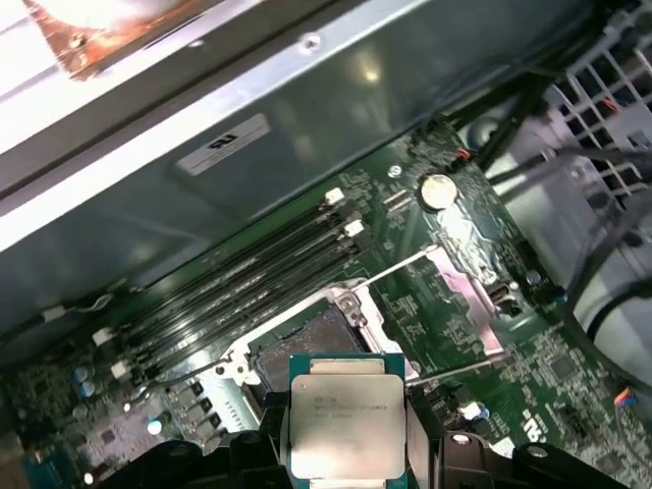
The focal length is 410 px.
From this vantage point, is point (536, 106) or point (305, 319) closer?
point (305, 319)

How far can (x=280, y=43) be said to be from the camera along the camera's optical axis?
0.089 meters

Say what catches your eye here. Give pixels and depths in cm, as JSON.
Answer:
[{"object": "cpu cover", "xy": [469, 300], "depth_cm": 23.1}]

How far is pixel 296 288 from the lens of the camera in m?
0.231

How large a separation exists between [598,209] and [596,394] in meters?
0.111

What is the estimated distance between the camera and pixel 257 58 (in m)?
0.088

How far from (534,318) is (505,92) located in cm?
14.2

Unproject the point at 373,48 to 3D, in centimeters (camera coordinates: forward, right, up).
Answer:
(9.9, 1.2, 5.0)

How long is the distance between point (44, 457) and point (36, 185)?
0.694 feet

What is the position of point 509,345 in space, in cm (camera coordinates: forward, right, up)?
(23.0, 10.6, -5.6)

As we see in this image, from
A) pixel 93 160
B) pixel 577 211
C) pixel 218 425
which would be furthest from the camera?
pixel 577 211

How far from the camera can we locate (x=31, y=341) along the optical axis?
201 mm

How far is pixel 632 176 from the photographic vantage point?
0.728ft

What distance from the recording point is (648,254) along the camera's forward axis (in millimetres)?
243

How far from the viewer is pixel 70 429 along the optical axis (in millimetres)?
229

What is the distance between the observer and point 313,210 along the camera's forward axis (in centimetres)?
23.3

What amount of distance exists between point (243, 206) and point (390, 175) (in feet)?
0.294

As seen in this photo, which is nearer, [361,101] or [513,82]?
[361,101]
